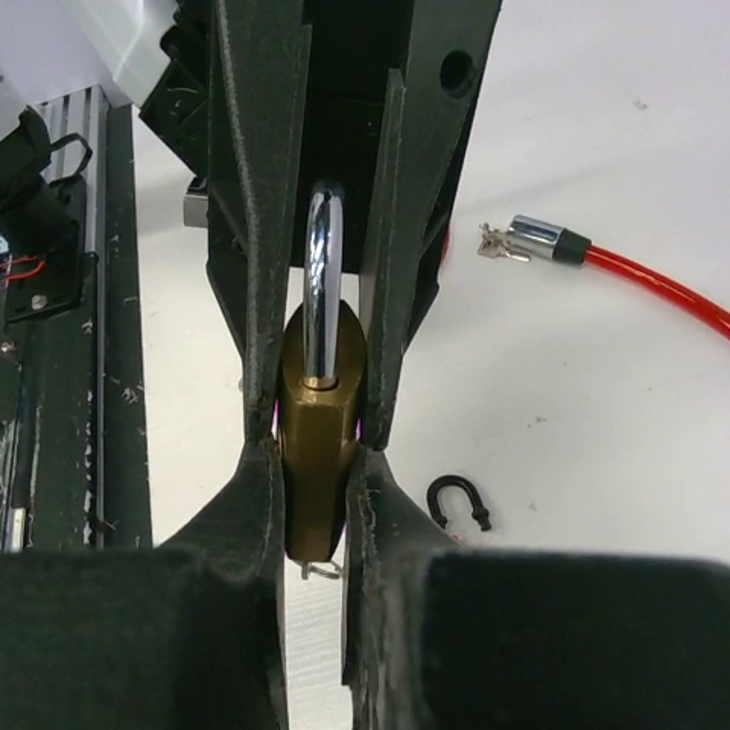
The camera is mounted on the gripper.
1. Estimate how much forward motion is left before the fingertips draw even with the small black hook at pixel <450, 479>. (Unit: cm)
10.5 centimetres
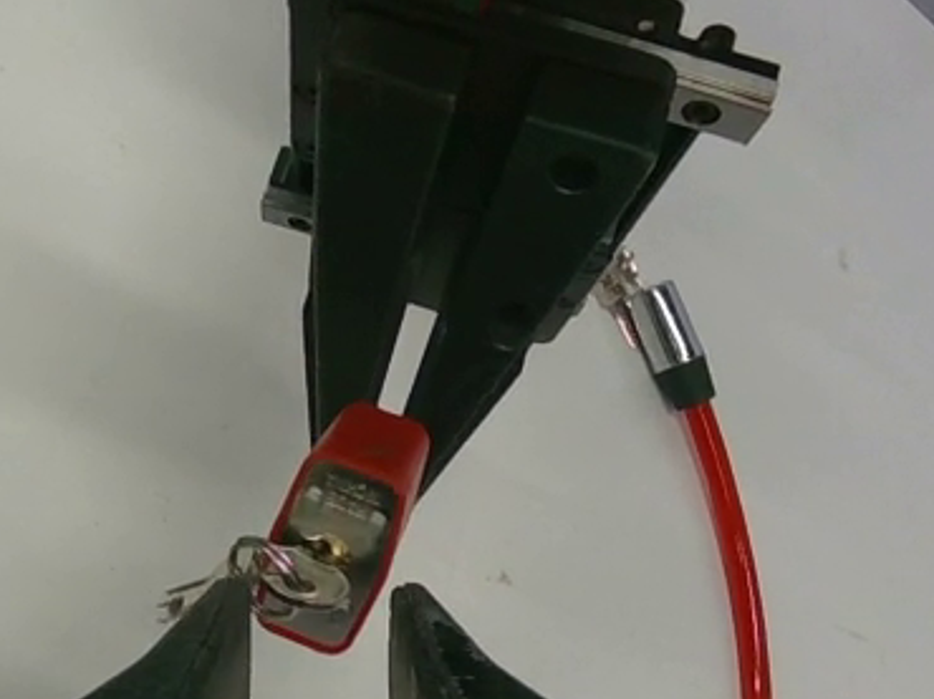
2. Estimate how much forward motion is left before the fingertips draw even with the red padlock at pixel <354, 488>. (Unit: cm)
1.6 centimetres
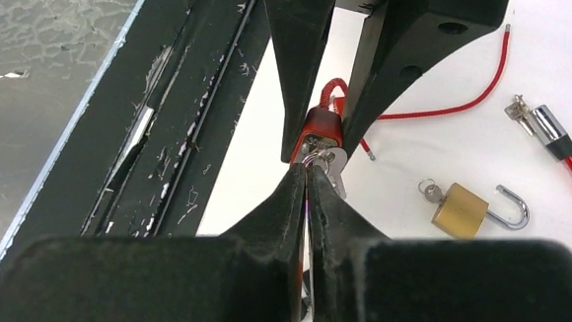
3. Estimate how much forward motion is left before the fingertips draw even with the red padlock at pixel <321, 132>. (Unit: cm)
2.1 centimetres
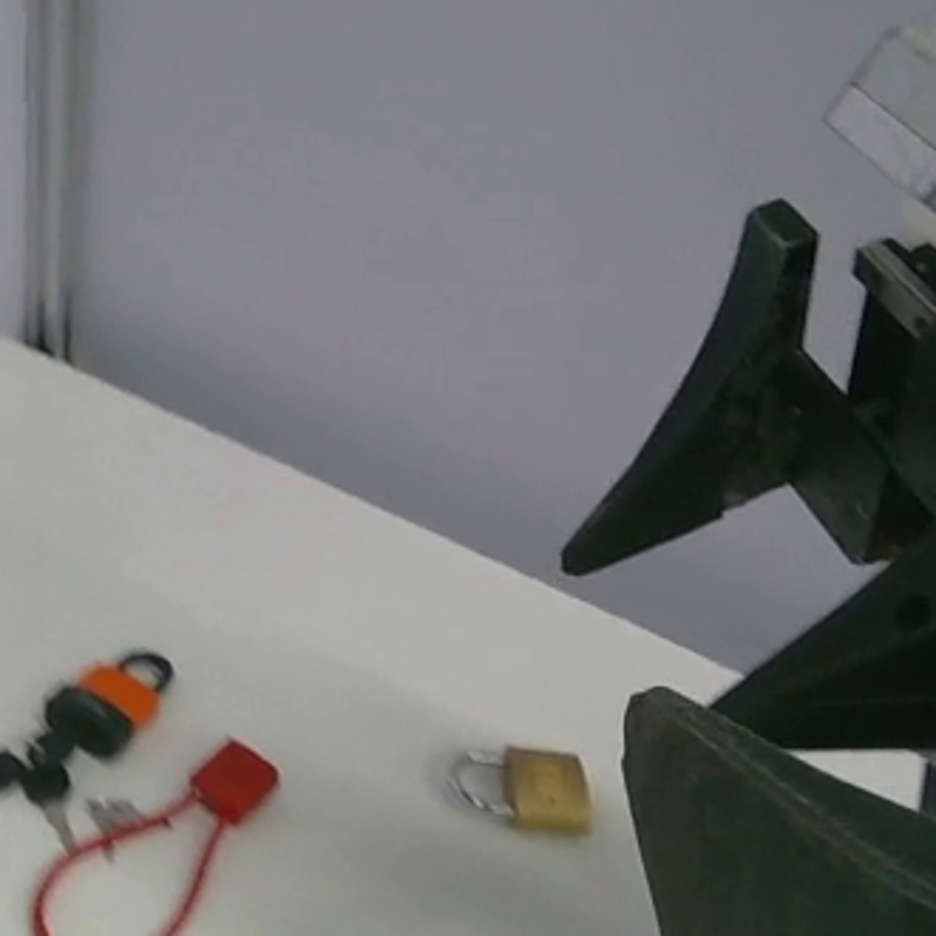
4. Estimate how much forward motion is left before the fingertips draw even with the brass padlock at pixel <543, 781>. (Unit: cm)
19.7 centimetres
